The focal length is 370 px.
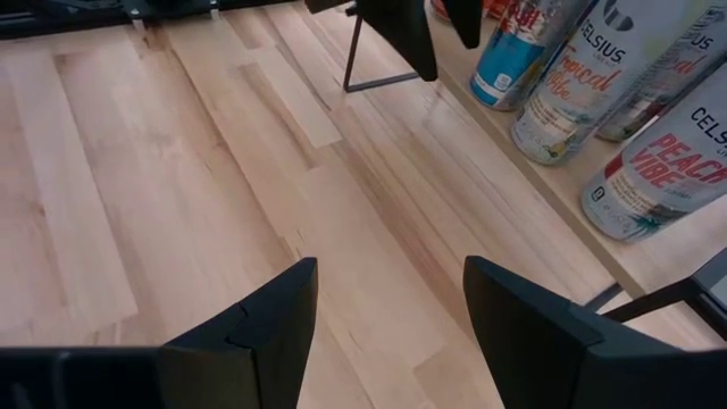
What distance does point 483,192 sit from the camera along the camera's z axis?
1.552 ft

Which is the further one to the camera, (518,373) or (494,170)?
(494,170)

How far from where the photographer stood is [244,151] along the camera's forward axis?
43.5 centimetres

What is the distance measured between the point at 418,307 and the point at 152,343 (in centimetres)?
24.1

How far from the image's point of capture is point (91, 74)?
454mm

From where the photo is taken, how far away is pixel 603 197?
0.861 ft

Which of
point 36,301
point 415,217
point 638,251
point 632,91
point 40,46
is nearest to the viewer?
point 632,91

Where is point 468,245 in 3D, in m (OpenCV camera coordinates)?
(0.124, 0.044, 0.423)

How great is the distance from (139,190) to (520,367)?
1.330ft

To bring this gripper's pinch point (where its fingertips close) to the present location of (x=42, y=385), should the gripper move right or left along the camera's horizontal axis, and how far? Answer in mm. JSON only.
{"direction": "left", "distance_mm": 42}

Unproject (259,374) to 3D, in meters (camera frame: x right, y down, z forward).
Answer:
(-0.017, 0.028, 0.062)

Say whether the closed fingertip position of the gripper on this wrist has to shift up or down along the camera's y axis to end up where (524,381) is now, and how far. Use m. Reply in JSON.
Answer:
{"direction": "down", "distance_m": 0.017}

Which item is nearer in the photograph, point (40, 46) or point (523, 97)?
point (523, 97)

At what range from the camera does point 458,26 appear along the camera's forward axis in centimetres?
30.2

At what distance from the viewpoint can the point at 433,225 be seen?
43.0cm

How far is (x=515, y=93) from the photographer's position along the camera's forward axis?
0.315 m

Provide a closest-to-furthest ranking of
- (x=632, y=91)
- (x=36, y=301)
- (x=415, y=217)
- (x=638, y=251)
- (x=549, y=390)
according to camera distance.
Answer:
(x=549, y=390)
(x=632, y=91)
(x=638, y=251)
(x=36, y=301)
(x=415, y=217)

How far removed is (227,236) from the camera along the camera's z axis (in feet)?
1.221

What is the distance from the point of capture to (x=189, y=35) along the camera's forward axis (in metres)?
0.527

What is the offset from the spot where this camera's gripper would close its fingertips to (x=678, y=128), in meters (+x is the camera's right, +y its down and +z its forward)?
(0.174, -0.064, 0.103)

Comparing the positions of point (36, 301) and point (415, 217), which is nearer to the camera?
point (36, 301)

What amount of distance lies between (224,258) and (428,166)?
0.272 metres

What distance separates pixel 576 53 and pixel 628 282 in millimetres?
163

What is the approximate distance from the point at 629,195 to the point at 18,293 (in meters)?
0.478

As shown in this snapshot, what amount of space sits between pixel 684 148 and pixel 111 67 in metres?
0.581

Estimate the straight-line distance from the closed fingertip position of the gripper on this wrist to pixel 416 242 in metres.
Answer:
0.308

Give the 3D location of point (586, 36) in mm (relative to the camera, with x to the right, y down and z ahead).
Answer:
(145, -109, 234)
